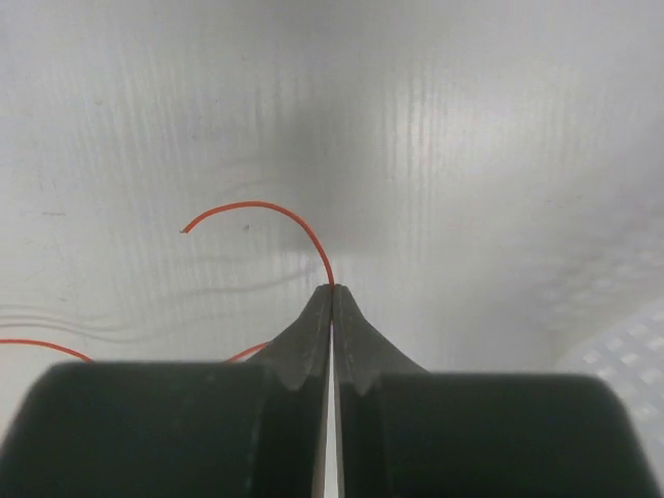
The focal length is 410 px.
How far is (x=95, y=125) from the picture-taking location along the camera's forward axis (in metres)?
0.178

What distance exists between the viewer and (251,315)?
0.689ft

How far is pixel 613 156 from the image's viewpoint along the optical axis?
7.45 inches

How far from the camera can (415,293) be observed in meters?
0.209

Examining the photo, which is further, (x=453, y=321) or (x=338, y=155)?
(x=453, y=321)

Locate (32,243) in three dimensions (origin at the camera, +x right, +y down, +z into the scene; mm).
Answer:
(-147, -2, 195)

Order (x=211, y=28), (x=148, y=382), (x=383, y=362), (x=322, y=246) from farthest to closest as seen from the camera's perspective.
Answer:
(x=322, y=246) → (x=211, y=28) → (x=383, y=362) → (x=148, y=382)

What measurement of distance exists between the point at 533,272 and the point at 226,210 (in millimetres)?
156

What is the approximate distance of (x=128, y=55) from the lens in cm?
17.0

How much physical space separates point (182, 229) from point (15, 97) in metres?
0.088

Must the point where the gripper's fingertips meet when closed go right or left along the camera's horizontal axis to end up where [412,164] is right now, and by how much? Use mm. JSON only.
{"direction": "right", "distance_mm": 37}

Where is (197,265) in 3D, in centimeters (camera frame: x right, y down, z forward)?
(-6.8, 0.9, 20.0)

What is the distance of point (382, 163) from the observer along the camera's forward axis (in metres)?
0.187

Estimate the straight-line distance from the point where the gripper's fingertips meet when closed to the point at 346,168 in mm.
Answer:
66

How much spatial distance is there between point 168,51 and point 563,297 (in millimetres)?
221

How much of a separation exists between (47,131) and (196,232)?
77 millimetres

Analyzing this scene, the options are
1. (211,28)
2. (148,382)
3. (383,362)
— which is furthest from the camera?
(211,28)

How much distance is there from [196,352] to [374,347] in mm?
155

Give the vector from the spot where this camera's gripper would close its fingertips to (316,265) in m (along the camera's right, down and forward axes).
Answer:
(-0.008, -0.009, 0.052)

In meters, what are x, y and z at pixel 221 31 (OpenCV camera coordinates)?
(-0.047, -0.089, 0.168)

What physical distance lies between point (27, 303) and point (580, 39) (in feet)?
0.947

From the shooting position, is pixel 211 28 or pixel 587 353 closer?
pixel 211 28

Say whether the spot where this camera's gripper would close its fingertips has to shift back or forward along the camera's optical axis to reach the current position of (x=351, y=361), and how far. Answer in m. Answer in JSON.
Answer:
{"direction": "back", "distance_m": 0.068}

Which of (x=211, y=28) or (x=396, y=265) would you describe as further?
(x=396, y=265)

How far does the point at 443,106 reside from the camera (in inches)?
7.08

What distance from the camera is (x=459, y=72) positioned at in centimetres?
17.5

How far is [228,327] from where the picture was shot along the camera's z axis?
0.212m
